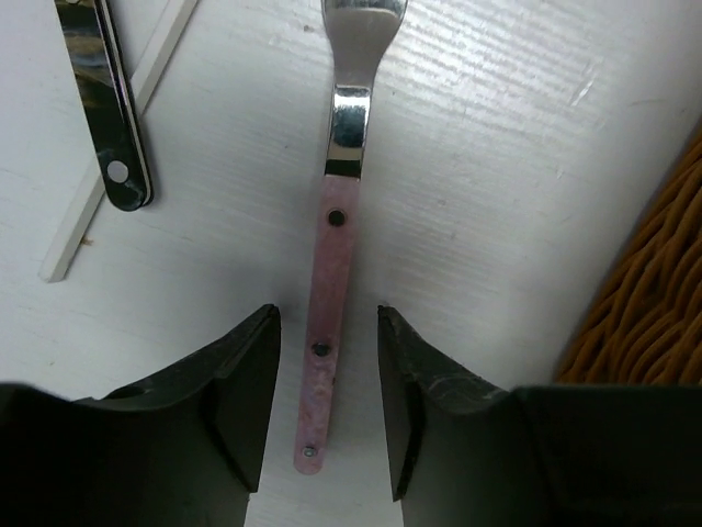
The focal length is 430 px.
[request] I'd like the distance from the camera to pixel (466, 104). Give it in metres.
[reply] 0.125m from the camera.
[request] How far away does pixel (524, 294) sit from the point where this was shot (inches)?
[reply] Looks like 5.7in.
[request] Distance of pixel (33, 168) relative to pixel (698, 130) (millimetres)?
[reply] Estimated: 205mm.
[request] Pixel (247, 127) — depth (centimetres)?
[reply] The depth is 13.1cm.
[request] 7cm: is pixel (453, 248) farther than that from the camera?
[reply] yes
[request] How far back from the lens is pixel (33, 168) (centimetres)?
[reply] Looks like 13.8cm.
